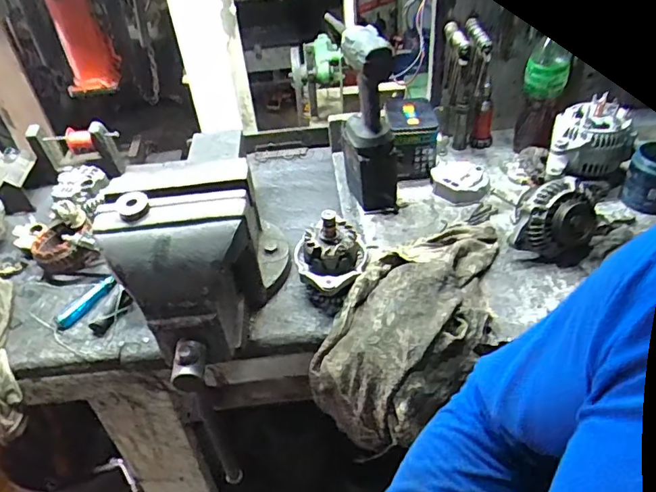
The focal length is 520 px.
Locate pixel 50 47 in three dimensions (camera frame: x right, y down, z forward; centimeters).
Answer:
(-74.0, -52.8, 139.2)

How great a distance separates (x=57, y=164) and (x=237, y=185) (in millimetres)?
717

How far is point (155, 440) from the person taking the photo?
101.1cm

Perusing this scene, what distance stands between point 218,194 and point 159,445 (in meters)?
0.603

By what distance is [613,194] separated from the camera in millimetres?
1019

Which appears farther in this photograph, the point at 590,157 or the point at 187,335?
the point at 590,157

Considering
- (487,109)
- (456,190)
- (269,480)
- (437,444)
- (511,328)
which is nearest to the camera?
(437,444)

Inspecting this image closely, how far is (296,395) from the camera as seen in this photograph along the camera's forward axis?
118.6cm

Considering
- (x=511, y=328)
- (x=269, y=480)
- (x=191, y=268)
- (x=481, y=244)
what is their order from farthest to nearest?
(x=269, y=480)
(x=481, y=244)
(x=511, y=328)
(x=191, y=268)

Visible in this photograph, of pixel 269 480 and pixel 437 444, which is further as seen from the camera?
pixel 269 480

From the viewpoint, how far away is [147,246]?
65.2 centimetres

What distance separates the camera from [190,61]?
4.249 ft

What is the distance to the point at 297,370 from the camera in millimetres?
908

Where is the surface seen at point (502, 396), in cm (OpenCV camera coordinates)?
(13.3, 11.5, 39.8)

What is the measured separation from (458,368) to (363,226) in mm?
335

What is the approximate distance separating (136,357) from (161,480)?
404 millimetres

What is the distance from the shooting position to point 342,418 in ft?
2.668

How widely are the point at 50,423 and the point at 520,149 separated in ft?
3.866

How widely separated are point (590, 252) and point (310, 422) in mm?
717

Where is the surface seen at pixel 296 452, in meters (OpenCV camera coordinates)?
(-0.076, 0.496, 1.255)

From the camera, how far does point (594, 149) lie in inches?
37.58

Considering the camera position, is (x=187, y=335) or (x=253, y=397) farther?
(x=253, y=397)

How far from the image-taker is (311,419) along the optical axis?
1.221m
